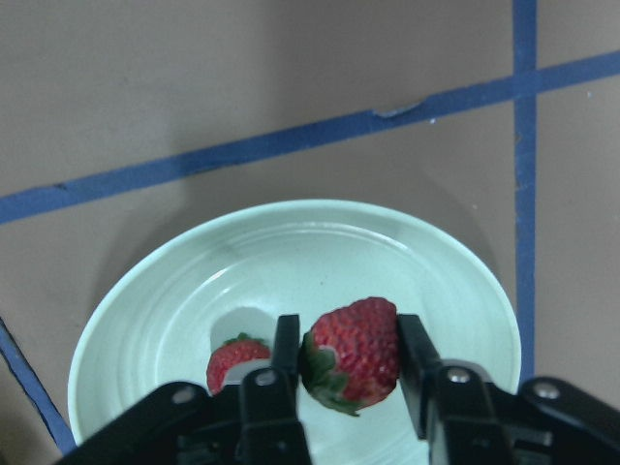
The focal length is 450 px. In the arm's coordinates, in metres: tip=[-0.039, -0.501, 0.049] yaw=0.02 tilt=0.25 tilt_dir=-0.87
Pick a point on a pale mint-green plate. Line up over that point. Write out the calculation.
Pale mint-green plate: at (304, 257)
Where the gripper would land: (350, 340)
Gap right in the picture ~ -0.011 m
Gap up in the picture ~ 0.015 m
Picture right, in the arm's axes = (cos(yaw), sin(yaw)) = (cos(0.02), sin(0.02)) = (1.000, 0.020)
Picture up, in the arm's axes = (-sin(yaw), cos(yaw)) = (-0.020, 1.000)
Move = gap right * picture right + gap up * picture up = -0.011 * (1.000, 0.020) + 0.015 * (-0.020, 1.000) = (-0.011, 0.015) m
Target = tip + move = (-0.039, -0.501) + (-0.011, 0.015) = (-0.050, -0.486) m
Distance to move = sqrt((-0.011)**2 + 0.015**2) = 0.019 m
Lined up before moving (within 0.02 m)? 0.019 < 0.02, so yes
